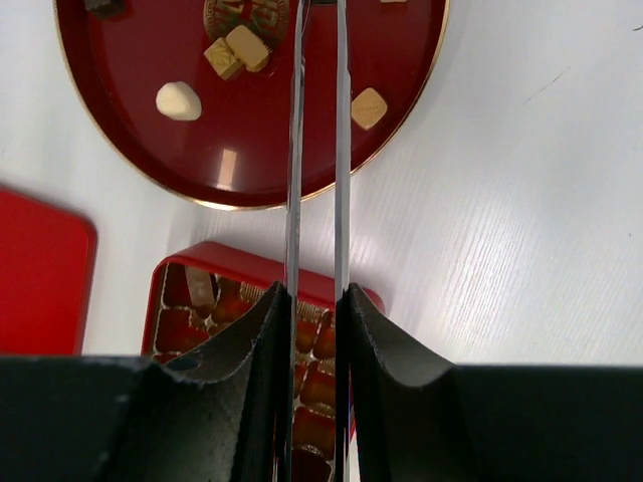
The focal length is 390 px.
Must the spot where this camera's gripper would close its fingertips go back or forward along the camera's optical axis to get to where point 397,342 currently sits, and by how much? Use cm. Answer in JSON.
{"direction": "back", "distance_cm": 6.3}

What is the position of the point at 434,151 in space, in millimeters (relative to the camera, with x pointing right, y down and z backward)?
(86, -69, -302)

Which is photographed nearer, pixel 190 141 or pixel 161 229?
pixel 190 141

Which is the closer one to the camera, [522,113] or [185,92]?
[522,113]

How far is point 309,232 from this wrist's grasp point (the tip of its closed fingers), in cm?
18.6

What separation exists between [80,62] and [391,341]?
0.359 metres

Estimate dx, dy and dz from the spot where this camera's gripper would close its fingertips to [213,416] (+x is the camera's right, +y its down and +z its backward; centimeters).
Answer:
(-1.1, 0.4, 10.0)

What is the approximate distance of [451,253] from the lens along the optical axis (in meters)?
0.315

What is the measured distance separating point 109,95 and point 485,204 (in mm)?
326

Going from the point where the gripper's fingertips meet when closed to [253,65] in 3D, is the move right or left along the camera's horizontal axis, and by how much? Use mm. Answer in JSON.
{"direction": "left", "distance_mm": 49}

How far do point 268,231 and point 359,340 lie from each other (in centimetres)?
25.9

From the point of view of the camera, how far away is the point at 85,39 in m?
0.324

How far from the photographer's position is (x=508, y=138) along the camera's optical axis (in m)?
0.290

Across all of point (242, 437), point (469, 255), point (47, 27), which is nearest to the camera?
point (242, 437)

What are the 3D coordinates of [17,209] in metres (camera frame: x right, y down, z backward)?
(-0.298, -0.030, -0.379)

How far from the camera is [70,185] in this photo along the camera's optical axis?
1.200ft

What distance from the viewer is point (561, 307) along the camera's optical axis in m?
0.308

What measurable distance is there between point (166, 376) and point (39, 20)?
43.1 centimetres

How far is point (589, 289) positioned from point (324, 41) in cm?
27.9

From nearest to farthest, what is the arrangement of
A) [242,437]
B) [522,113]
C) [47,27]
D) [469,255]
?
[242,437]
[522,113]
[469,255]
[47,27]

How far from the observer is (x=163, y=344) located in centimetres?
32.9

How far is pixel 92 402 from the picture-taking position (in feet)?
0.105

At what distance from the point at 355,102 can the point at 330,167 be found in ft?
0.170

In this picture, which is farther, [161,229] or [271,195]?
[161,229]

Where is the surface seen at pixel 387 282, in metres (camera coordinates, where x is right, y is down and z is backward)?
(0.054, 0.035, -0.330)

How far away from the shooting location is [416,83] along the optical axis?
283 mm

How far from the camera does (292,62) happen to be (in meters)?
0.303
